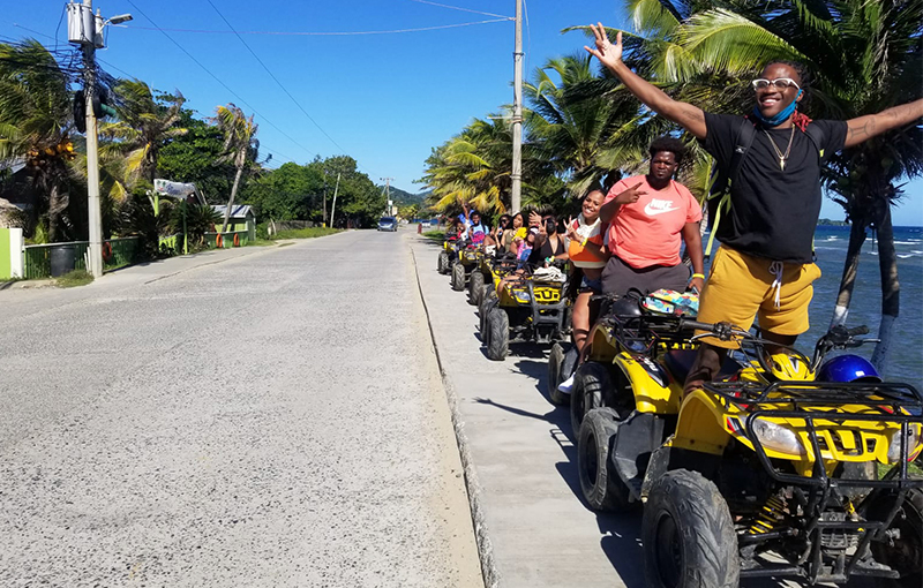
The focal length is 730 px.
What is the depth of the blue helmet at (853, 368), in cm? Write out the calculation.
Opposite edges: (816, 375), (880, 375)
Actual size ≈ 27.9 cm
Apparent size = 880 − 816 = 64 px
Distance from the camera = focal length × actual size / apparent size = 730 × 27.9 / 64 = 318.2 cm
